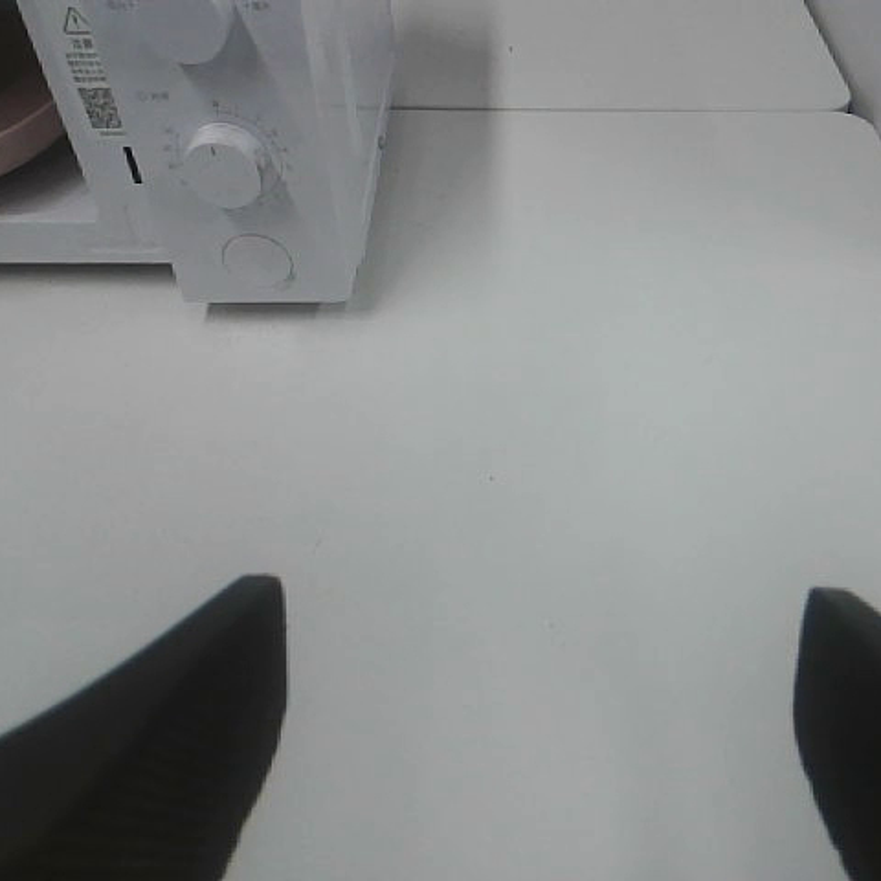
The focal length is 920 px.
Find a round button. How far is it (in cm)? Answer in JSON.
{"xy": [259, 261], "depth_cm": 48.7}
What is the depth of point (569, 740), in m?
0.348
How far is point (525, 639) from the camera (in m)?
0.378
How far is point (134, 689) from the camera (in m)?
0.085
